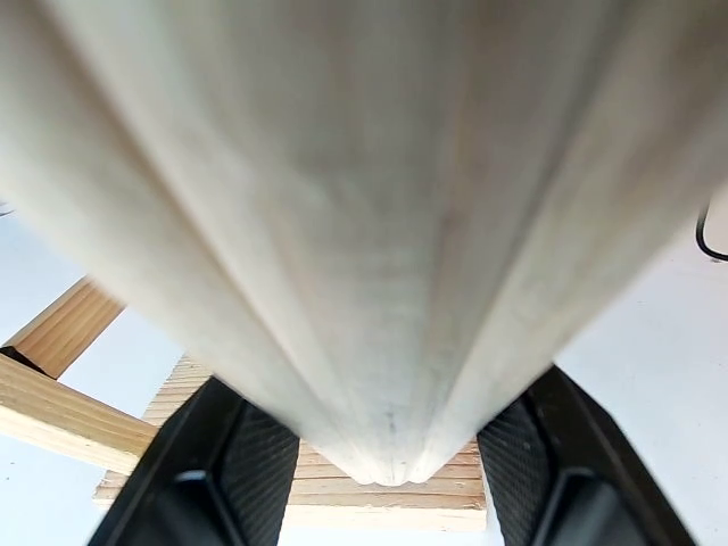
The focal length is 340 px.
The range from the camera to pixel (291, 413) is 69 mm.
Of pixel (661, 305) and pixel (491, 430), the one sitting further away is pixel (661, 305).
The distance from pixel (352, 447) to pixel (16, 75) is 78 mm.
